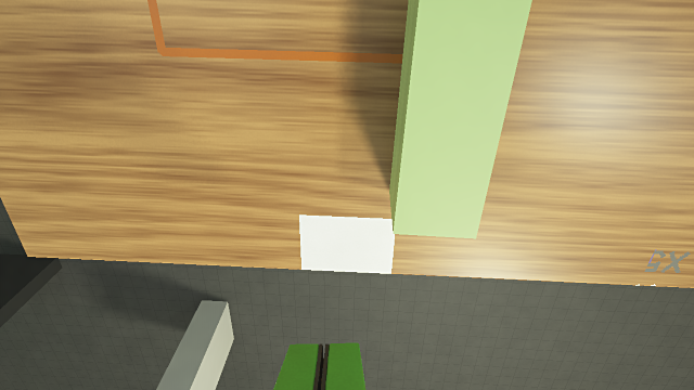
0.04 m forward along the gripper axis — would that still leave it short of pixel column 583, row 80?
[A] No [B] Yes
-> [B] Yes
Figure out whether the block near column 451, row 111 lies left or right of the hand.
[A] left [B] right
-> [B] right
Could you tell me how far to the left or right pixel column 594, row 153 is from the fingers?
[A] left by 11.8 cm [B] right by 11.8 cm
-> [B] right by 11.8 cm
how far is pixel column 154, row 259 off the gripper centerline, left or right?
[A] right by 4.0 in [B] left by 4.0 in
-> [B] left by 4.0 in
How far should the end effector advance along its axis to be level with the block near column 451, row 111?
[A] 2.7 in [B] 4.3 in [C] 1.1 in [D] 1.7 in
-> [C] 1.1 in
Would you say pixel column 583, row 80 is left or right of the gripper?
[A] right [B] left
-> [A] right
